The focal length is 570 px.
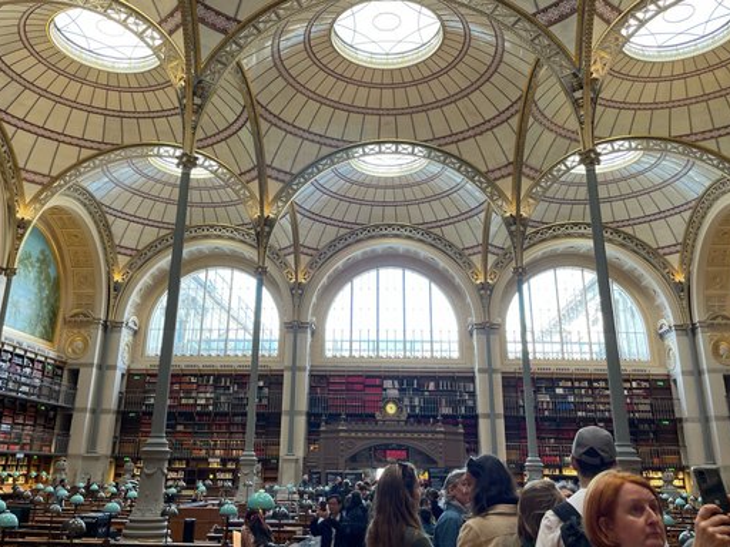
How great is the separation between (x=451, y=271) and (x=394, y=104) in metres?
8.59

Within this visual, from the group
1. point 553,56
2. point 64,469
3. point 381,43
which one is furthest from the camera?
point 64,469

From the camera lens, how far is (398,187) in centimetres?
2436

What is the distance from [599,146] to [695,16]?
431cm

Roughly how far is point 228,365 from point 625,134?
1829 centimetres

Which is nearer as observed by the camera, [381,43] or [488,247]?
[381,43]

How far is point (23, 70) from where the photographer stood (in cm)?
1698

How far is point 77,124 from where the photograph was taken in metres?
18.8

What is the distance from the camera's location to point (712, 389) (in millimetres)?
22540

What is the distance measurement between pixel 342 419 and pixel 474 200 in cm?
1088

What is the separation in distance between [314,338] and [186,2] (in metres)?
16.9

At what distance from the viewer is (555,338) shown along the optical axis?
26.3 m

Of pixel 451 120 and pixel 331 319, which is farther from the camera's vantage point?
pixel 331 319

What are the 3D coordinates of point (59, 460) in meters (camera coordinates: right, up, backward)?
(-12.07, -7.40, -22.16)

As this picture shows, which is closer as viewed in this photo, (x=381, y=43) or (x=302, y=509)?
(x=302, y=509)

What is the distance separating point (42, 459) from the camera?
71.7 ft

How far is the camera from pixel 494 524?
2.81 m

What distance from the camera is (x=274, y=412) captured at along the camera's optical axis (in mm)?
24494

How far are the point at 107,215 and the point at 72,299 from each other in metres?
3.92

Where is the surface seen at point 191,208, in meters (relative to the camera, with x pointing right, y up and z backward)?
(-7.59, 2.84, -24.74)

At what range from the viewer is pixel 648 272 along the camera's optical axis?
24.4 meters

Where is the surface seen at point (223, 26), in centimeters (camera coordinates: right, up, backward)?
(-331, 577, -1320)

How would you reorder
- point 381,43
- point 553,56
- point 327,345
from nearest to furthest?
point 553,56
point 381,43
point 327,345
